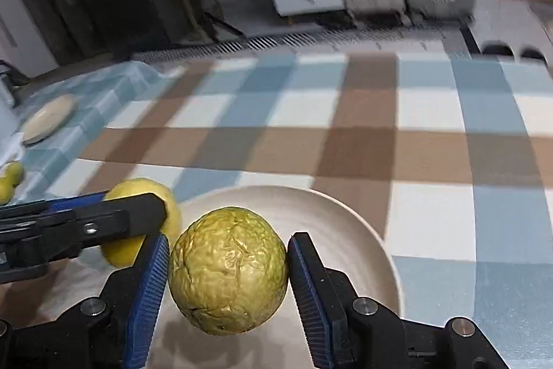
Looking through the camera, which side of the yellow fruit seen at (0, 190) does the wrinkled green fruit seen at (228, 267) not sit on, left or right?
Left.
Shove the wrinkled green fruit seen at (228, 267) toward the yellow fruit seen at (0, 190): does it go right or left in this picture?
Left.
Would turning the camera right reduce the error in centring the plate seen at (56, 112)?
No.
